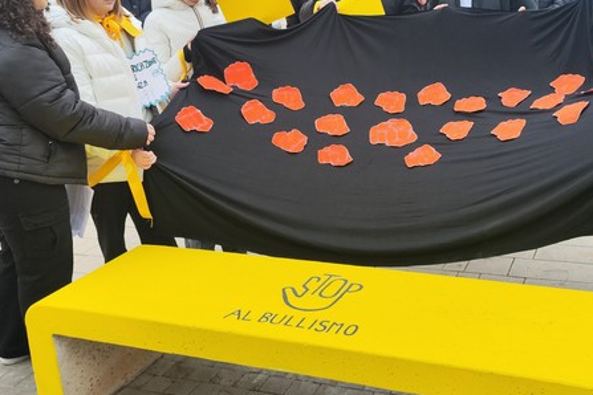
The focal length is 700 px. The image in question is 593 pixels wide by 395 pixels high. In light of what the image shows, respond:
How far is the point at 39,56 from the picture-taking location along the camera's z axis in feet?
9.09

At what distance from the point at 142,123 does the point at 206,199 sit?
0.43 m

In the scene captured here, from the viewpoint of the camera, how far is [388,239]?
2829mm

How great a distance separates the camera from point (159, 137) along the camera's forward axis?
3.34 meters

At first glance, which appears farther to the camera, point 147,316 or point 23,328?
point 23,328

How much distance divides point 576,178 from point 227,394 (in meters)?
1.68

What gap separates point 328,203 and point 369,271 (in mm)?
370

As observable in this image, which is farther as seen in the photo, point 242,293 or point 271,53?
point 271,53

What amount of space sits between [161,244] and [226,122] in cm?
69

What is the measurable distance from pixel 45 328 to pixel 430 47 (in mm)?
2143

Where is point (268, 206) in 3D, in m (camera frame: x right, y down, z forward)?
(-0.12, 0.04, 3.07)

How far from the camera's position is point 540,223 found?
8.75ft

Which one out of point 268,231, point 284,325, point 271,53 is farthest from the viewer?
point 271,53

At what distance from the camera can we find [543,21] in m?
3.31

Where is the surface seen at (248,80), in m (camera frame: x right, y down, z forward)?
(-0.24, -0.59, 3.59)

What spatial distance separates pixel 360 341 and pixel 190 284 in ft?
2.74

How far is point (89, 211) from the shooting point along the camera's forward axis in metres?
3.63

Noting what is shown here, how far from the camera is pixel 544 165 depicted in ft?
8.82

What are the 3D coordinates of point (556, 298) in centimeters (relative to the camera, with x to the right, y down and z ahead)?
(93, 36, 245)

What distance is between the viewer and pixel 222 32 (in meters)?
3.65

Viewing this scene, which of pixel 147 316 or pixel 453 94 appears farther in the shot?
pixel 453 94

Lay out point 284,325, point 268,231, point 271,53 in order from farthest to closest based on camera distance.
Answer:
point 271,53
point 268,231
point 284,325

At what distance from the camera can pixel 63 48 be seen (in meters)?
3.15
